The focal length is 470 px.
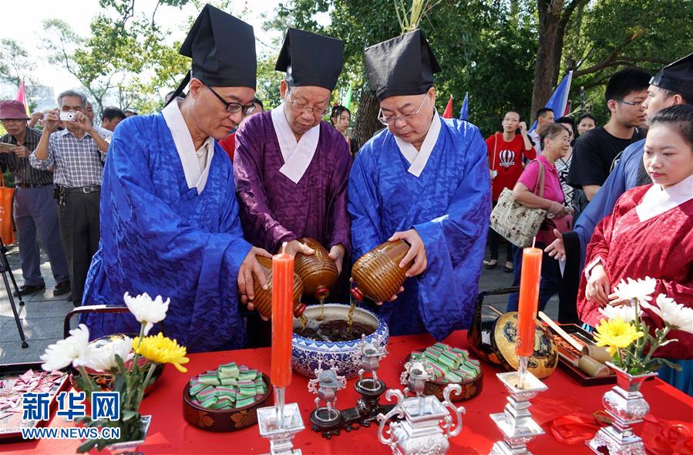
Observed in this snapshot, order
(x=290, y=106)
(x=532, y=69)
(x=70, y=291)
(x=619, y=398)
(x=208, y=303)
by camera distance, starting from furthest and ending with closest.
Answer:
(x=532, y=69) → (x=70, y=291) → (x=290, y=106) → (x=208, y=303) → (x=619, y=398)

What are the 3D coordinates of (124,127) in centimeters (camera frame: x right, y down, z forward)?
(-98, -44, 205)

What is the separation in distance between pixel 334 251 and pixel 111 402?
145 centimetres

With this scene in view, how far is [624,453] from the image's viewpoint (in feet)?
4.14

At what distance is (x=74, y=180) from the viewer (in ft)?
14.9

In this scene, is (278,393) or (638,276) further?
(638,276)

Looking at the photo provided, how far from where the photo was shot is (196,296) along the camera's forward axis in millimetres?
1921

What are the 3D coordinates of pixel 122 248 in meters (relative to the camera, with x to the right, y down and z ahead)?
(-0.94, 0.09, 1.96)

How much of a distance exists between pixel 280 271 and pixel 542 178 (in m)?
3.78

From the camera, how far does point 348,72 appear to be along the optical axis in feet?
48.0

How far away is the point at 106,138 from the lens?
15.7ft

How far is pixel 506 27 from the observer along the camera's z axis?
41.2 feet

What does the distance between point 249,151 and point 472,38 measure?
19.9ft

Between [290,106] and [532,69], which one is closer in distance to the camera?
[290,106]

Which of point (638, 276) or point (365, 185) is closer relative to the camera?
point (638, 276)

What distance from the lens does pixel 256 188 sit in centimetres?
243

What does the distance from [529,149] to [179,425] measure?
639 centimetres

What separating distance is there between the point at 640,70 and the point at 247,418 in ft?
10.9

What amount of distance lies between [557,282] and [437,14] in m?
4.71

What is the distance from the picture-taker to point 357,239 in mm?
2340

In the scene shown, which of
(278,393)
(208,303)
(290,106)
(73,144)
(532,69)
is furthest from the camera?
(532,69)

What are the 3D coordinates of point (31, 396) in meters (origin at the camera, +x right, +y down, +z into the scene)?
(-0.91, 0.49, 1.34)

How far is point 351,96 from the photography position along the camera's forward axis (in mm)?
10094
